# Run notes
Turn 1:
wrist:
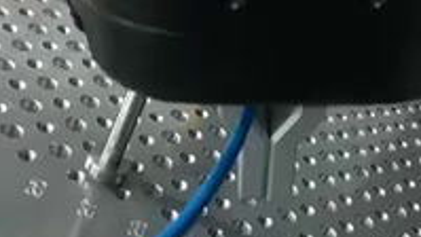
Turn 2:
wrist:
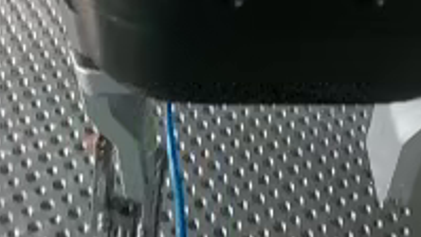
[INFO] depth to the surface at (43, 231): 427 mm
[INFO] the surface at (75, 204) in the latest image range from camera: 447 mm
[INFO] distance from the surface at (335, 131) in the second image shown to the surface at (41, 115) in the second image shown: 242 mm
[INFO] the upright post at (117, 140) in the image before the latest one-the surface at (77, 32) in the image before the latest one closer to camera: the upright post at (117, 140) in the image before the latest one
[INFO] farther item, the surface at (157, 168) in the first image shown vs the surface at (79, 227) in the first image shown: the surface at (157, 168) in the first image shown
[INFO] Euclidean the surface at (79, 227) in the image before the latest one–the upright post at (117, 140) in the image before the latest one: 37 mm
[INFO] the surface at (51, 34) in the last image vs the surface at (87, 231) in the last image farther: the surface at (51, 34) in the last image
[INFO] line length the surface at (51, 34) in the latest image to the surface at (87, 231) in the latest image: 223 mm
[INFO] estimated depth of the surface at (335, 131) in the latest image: 543 mm
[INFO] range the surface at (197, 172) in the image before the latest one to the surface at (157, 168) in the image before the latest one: 20 mm
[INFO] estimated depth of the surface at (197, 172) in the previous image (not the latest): 281 mm
